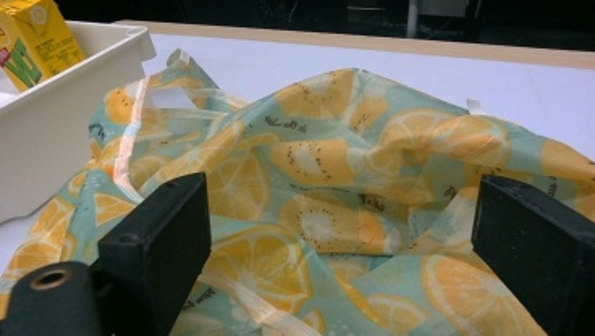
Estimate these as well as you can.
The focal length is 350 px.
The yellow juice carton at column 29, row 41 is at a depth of 11.8 in.
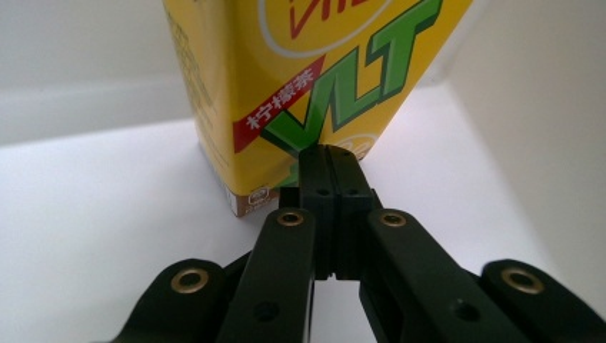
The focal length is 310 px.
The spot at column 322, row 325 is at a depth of 4.5 in.
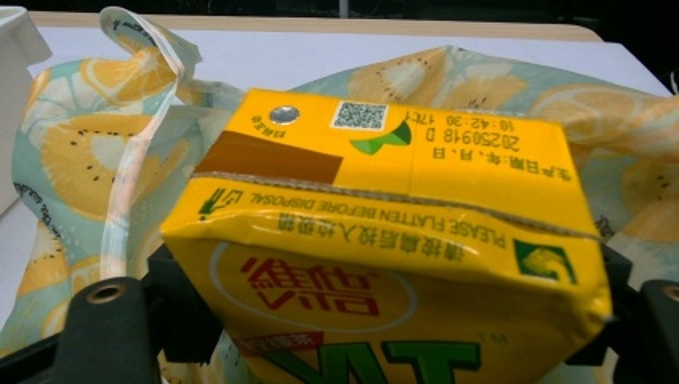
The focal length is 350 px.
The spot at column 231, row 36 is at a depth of 13.5 in.
